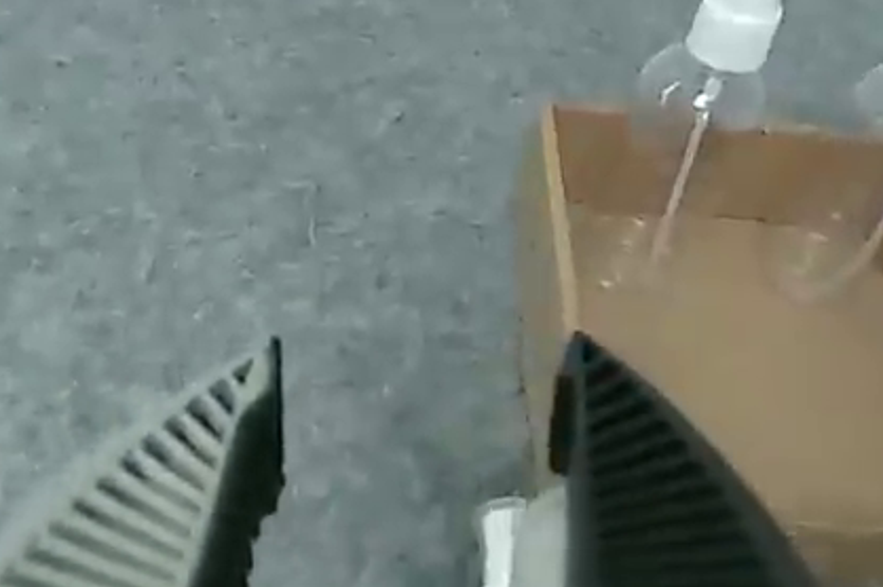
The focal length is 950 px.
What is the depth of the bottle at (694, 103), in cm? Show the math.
Actual size ≈ 4.4 cm
Edges: (637, 92), (761, 117)
Apparent size = √((761 - 637)² + (117 - 92)²) = 126 px
Depth = focal length · actual size / apparent size = 950 · 4.4 / 126 = 33.2 cm
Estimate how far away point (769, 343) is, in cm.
38.2
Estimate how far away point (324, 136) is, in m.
0.43
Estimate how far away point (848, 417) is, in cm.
36.2
